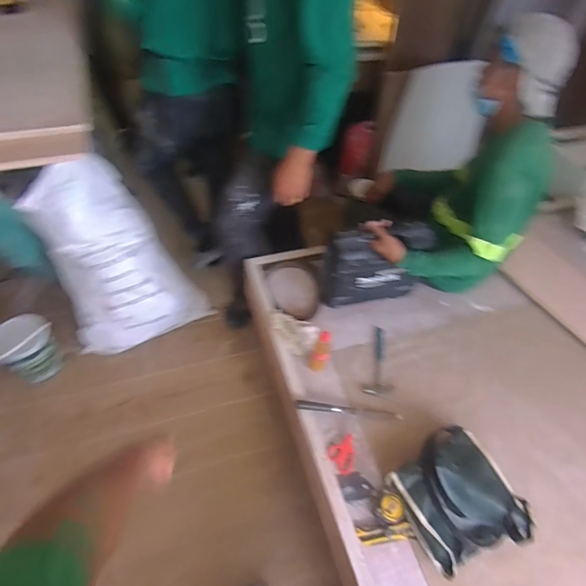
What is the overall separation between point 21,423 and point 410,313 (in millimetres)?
1445

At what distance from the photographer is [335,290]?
1.26 metres

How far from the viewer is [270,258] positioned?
1413 mm

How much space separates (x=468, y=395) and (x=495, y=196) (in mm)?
595

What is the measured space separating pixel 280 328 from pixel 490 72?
94.1cm

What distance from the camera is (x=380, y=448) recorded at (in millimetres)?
1117

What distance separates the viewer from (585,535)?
0.99 meters

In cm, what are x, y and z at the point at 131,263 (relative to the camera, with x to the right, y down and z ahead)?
(-55.8, -10.2, 133.5)

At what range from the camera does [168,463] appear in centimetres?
66.6

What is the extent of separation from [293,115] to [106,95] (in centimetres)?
115.0

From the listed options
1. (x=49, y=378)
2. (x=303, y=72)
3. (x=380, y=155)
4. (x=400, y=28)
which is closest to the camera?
(x=303, y=72)

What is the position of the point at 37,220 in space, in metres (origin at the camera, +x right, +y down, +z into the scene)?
(-0.822, -0.233, 1.245)

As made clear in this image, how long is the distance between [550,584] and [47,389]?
5.342 feet

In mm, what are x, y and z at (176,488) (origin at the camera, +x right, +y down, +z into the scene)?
(-407, 681, 1350)

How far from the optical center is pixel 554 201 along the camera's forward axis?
174.4 centimetres

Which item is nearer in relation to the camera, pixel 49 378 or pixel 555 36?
pixel 555 36

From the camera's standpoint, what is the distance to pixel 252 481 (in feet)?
4.33

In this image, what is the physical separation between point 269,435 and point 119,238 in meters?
0.88

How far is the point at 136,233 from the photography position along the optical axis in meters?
1.36

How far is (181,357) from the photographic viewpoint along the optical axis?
62.24 inches

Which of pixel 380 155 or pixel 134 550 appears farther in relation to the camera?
pixel 380 155

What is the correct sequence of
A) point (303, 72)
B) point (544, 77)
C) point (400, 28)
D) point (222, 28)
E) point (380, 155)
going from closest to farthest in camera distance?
point (303, 72) < point (544, 77) < point (222, 28) < point (400, 28) < point (380, 155)
